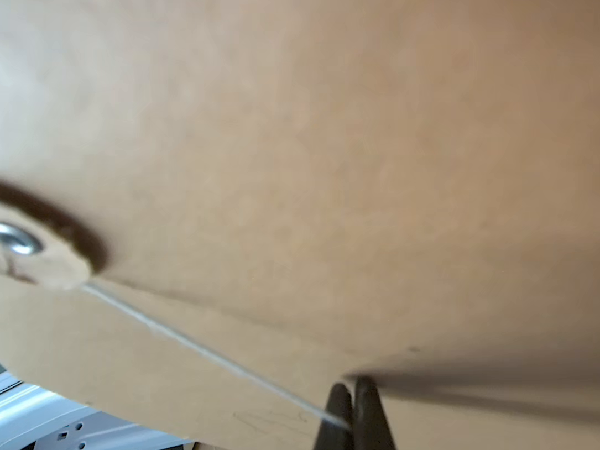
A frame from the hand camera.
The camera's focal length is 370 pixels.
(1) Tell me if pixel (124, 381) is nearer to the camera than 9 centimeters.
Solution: No.
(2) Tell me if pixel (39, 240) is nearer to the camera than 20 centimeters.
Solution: Yes.
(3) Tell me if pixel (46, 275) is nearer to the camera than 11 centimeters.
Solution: Yes.
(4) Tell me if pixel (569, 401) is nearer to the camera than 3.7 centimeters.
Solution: No.
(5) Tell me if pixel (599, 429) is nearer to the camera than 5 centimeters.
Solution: No.
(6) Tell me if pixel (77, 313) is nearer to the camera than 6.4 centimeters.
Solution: No.
